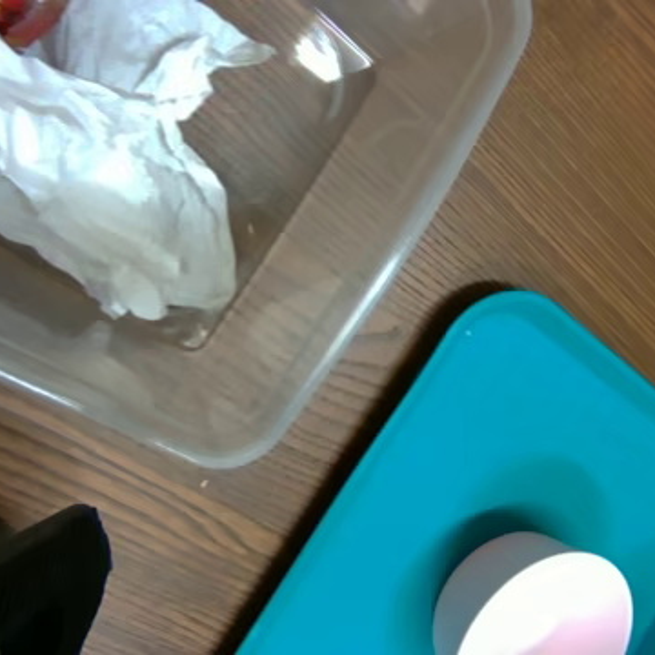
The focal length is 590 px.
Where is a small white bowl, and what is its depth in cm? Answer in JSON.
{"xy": [535, 597], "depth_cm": 33.6}
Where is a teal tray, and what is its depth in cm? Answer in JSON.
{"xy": [535, 443], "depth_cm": 35.1}
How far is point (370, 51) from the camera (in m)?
0.270
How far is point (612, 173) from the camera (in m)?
0.340
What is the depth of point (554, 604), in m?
0.338
